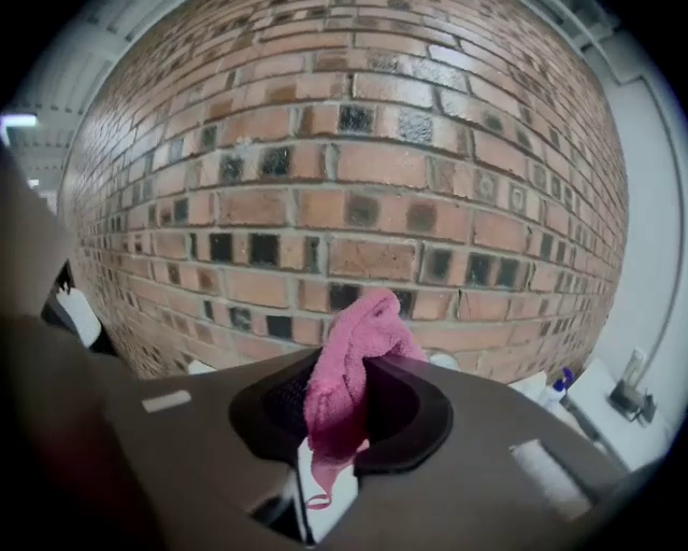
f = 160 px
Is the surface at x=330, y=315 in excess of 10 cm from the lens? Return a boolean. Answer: true
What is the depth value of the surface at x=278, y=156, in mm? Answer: 175 mm
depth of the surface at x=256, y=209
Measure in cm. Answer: 19.4 cm
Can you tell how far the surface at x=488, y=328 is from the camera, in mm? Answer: 225 mm
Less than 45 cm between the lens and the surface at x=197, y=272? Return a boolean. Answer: true
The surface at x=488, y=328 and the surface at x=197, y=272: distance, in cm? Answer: 52.2 cm
